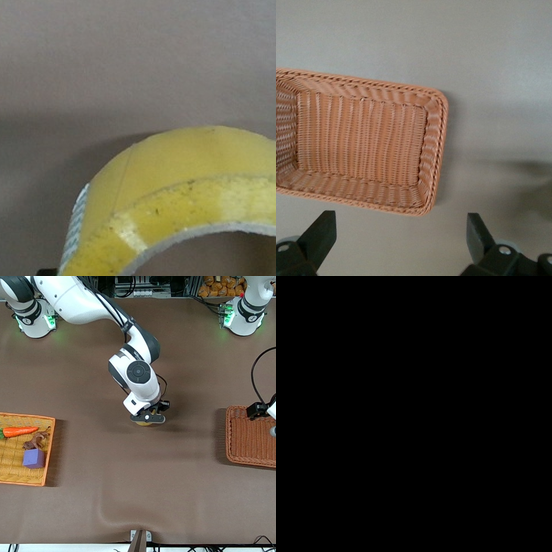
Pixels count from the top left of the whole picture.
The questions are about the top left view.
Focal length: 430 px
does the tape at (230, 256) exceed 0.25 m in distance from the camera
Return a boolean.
False
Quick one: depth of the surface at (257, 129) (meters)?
Depth: 0.196 m.
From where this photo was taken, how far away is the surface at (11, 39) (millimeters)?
About 203 mm.
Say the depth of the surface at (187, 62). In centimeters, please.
That's 19.6 cm.
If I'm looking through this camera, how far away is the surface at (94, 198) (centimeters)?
The surface at (94, 198) sits about 14.9 cm away.
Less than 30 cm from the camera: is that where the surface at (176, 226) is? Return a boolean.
True
